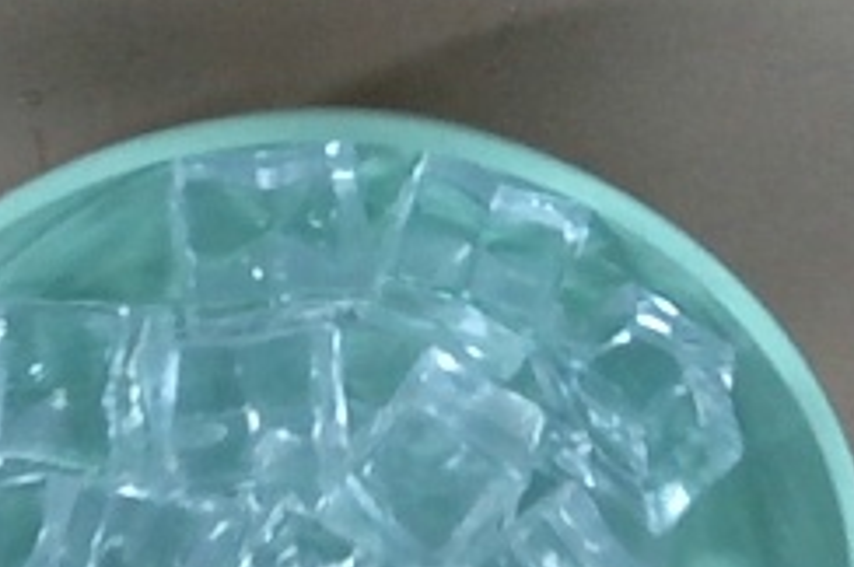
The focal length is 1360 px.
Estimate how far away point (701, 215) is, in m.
0.203
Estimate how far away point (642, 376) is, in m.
0.175
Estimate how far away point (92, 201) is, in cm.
17.3
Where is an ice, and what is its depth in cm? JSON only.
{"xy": [439, 474], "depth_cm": 17.5}
